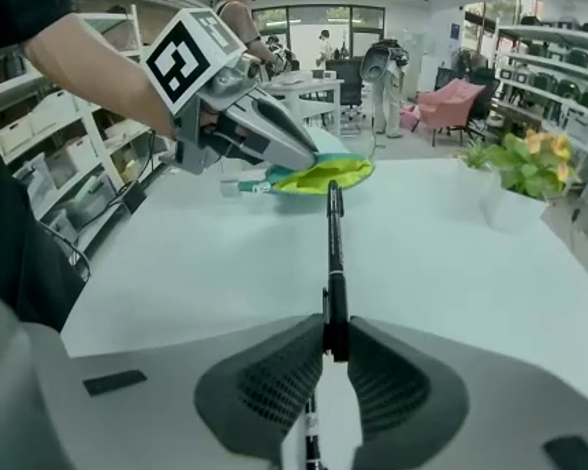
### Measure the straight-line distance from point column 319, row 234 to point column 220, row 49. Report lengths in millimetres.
225 mm

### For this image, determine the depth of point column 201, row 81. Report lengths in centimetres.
15.7 cm

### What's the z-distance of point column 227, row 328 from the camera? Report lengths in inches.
7.5 in

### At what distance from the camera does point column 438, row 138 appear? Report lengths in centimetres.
228.0 cm

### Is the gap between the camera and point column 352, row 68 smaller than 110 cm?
no

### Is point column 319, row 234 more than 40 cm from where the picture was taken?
no

